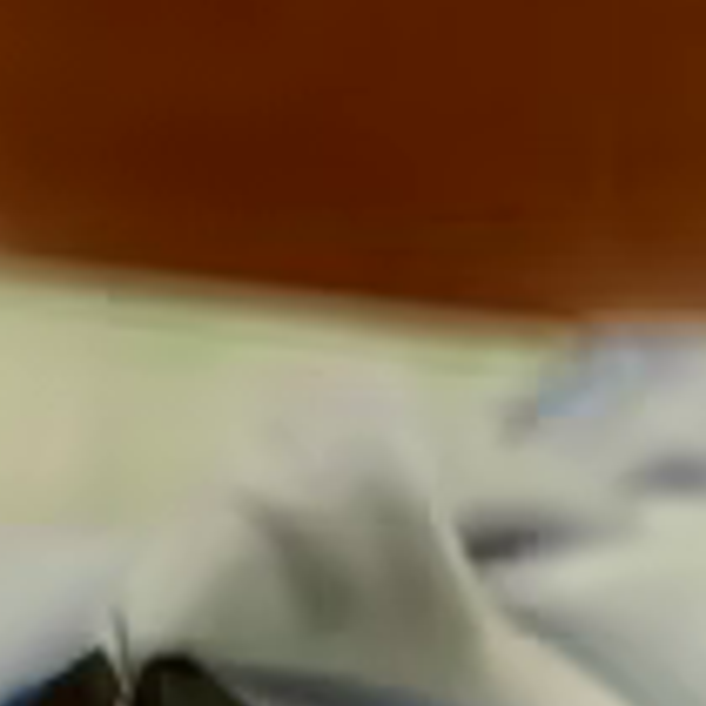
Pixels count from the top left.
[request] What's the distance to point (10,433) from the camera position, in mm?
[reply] 448
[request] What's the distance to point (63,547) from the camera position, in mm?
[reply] 446
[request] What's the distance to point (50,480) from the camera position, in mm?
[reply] 450
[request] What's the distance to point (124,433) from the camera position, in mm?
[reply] 456
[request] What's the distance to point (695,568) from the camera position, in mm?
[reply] 450
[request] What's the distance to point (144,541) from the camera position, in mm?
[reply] 448
